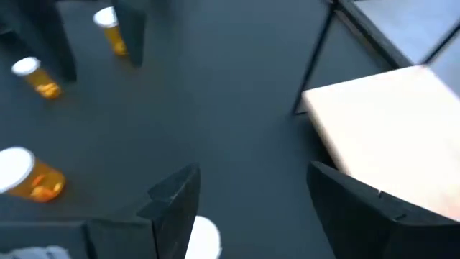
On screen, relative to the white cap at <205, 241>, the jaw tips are higher.
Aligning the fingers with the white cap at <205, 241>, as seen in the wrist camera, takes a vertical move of 4.2 inches down.
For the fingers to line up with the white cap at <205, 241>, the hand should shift 1.3 inches to the left.
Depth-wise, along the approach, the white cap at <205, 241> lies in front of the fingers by 2.4 inches.
